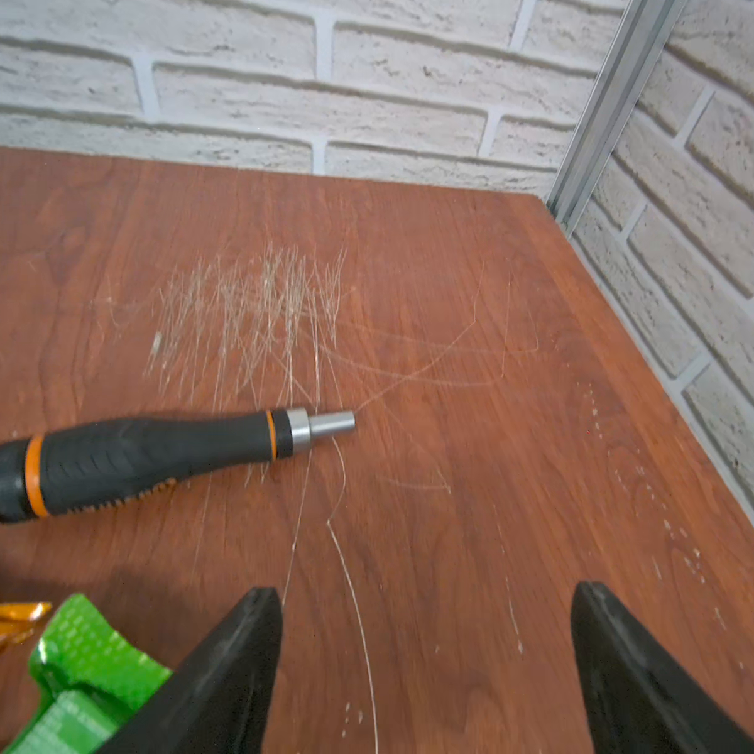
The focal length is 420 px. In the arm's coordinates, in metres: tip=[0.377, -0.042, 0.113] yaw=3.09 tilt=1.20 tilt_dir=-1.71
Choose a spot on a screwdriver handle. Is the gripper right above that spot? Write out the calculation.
Screwdriver handle: pixel (140, 457)
Where the gripper would land: (383, 684)
Offset right in the image ≈ -0.109 m
Offset up in the image ≈ 0.064 m
Image right, in the arm's axes = (cos(yaw), sin(yaw)) = (cos(3.09), sin(3.09)) = (-0.999, 0.052)
Image up, in the arm's axes = (-sin(yaw), cos(yaw)) = (-0.052, -0.999)
Move = offset right × image right + offset up × image up = -0.109 × (-0.999, 0.052) + 0.064 × (-0.052, -0.999) = (0.106, -0.070) m
Goal = tip + move = (0.377, -0.042) + (0.106, -0.070) = (0.483, -0.112) m
Distance to move = √(0.106² + (-0.070)²) = 0.127 m
Lined up (within 0.02 m)? 0.127 ≥ 0.02, so no
